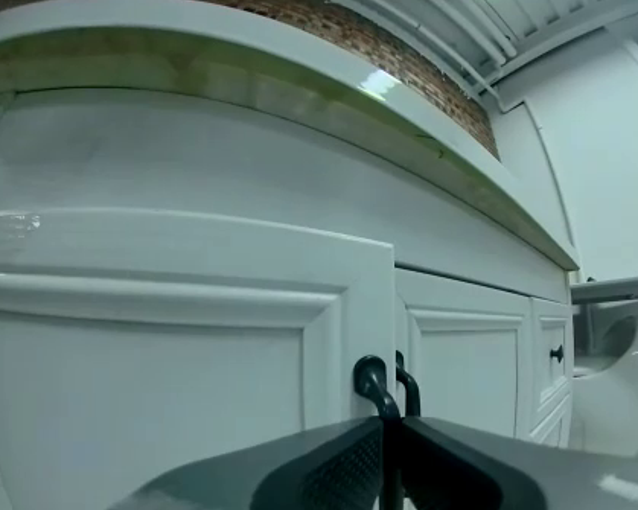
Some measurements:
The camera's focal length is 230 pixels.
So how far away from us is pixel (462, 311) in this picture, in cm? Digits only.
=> 16.9
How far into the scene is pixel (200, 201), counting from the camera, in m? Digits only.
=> 0.119
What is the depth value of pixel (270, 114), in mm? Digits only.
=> 148
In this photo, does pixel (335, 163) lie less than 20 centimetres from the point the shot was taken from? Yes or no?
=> Yes.
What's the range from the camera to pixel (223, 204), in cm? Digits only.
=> 12.3
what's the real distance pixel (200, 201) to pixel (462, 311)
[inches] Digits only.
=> 8.1
